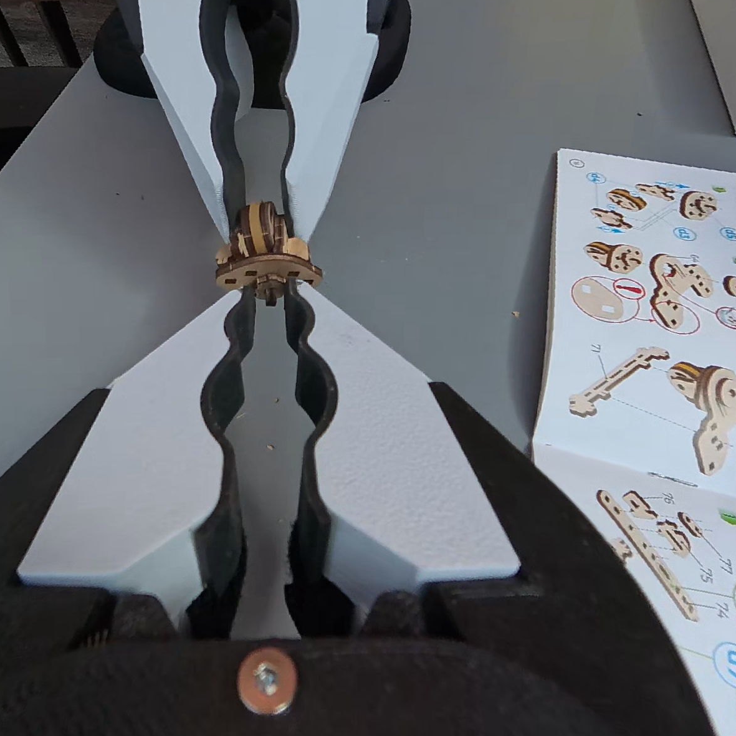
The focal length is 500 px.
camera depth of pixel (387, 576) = 0.069 m.
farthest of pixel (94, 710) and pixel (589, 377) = Pixel (589, 377).
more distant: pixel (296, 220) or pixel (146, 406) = Pixel (296, 220).
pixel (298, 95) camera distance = 0.132 m.
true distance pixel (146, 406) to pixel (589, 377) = 0.150 m.
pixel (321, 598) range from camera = 0.154 m.
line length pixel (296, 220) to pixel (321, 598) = 0.114 m.
